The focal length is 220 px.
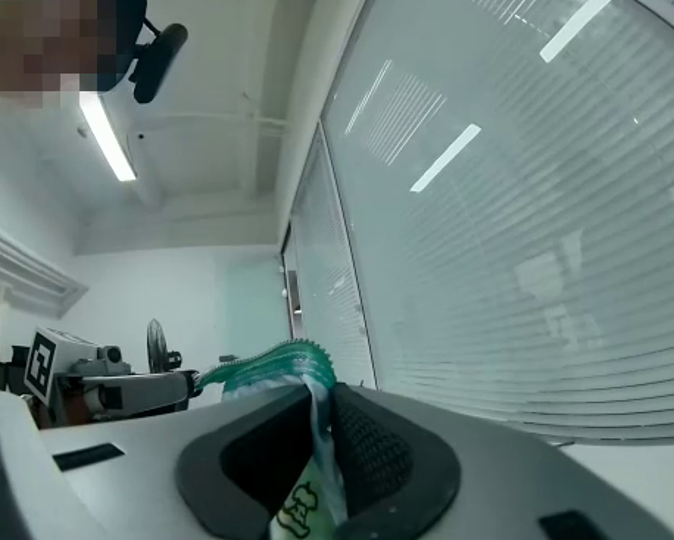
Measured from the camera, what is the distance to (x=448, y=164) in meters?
0.483

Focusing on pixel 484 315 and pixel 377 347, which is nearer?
pixel 484 315

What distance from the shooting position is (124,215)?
93.71 inches

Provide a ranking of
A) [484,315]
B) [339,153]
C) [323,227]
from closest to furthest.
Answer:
[484,315] < [339,153] < [323,227]

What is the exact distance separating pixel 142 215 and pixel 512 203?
380.5 cm

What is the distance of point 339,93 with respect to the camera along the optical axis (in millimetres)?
1002

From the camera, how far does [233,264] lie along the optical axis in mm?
2689

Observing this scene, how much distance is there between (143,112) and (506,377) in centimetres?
315.5

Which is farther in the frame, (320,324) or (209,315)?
(209,315)

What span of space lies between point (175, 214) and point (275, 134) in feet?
6.027

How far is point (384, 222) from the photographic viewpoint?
754 millimetres

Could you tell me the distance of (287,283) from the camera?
2.820 meters

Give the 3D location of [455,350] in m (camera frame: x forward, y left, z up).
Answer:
(0.499, -0.294, -0.198)

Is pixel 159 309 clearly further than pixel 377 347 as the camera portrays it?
Yes

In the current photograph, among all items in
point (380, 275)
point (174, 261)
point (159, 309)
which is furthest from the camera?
point (174, 261)

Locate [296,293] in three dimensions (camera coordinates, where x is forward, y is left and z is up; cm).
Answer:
(280.5, 51.8, -30.3)

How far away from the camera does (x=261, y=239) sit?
294.8cm

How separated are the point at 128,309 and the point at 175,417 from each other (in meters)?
3.177

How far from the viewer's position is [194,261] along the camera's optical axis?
2.535 meters

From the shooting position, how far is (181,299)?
2.317 meters

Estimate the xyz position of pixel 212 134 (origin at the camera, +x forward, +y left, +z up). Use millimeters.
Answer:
(2122, 1412, 1571)

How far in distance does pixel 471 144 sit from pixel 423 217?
22.1cm

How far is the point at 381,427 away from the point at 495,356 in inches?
18.89
